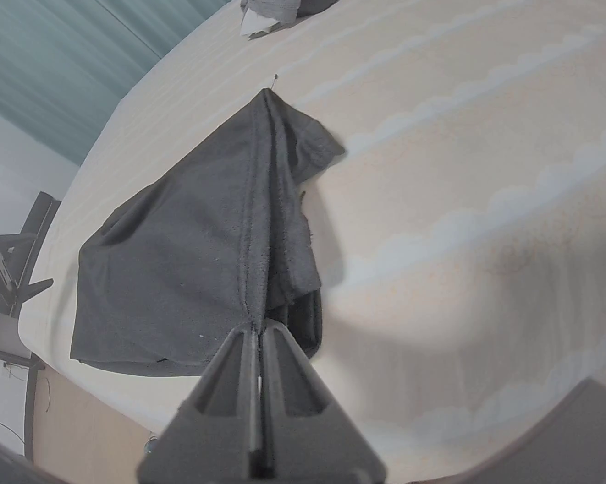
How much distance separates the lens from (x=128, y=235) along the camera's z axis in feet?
0.61

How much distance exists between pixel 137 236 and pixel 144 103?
0.64 metres

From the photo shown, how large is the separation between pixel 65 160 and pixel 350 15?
9.509 feet

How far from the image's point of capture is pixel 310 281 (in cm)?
11.4

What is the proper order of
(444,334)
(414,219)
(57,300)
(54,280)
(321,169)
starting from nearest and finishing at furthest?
1. (444,334)
2. (414,219)
3. (321,169)
4. (57,300)
5. (54,280)

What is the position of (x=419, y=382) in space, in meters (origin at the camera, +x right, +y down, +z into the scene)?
(0.049, 0.057, 0.090)

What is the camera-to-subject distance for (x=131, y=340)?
0.472ft

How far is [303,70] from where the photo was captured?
0.20 metres

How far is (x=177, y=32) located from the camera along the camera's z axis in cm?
99.2

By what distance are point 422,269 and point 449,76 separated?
0.13m

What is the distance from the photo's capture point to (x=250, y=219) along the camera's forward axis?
130mm

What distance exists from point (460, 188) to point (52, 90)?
2490 millimetres

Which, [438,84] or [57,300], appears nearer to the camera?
[438,84]

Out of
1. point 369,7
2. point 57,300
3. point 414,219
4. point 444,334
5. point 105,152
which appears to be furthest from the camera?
point 105,152

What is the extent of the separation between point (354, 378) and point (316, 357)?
2.0cm

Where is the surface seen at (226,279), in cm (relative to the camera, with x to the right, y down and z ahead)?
(-4.2, 2.2, 13.0)

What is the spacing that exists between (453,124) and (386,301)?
0.342ft

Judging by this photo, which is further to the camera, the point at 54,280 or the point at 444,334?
the point at 54,280

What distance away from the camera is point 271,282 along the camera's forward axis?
0.385 ft

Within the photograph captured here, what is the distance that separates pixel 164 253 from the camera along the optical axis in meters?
0.16

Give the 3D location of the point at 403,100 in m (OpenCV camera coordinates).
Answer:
(0.071, -0.091, 0.140)

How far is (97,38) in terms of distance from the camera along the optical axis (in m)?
0.82

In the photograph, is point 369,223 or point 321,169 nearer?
point 369,223
